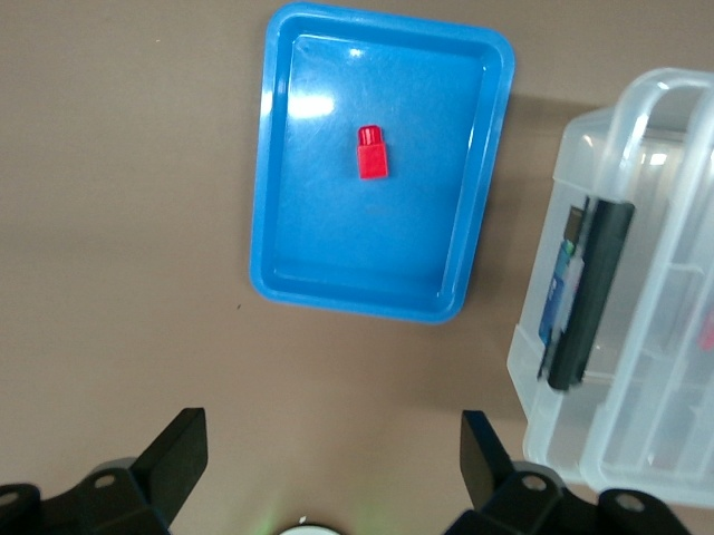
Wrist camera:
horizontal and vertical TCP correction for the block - right by 24 mm; up by 167 mm
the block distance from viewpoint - 482 mm
